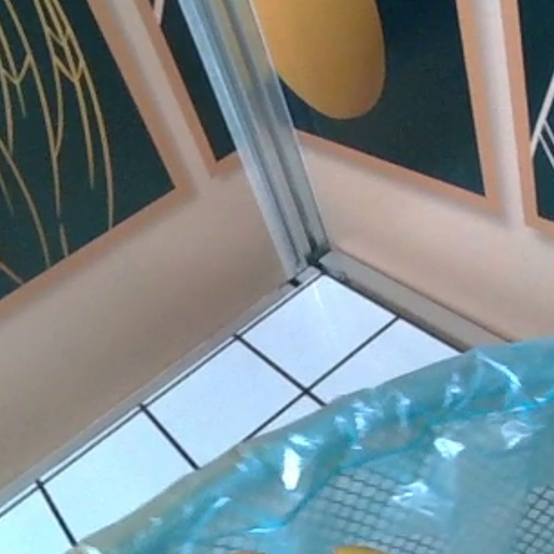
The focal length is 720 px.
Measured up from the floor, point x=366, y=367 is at 0.0 cm.
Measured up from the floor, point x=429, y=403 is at 28.0 cm.
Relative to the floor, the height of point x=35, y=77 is 24.4 cm.
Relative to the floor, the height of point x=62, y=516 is 0.0 cm.
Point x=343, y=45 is 20.3 cm above the floor.
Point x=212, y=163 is 11.1 cm above the floor.
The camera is 39.0 cm above the floor.
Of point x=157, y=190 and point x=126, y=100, point x=126, y=100 is higher.
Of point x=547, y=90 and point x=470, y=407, point x=470, y=407 is higher.
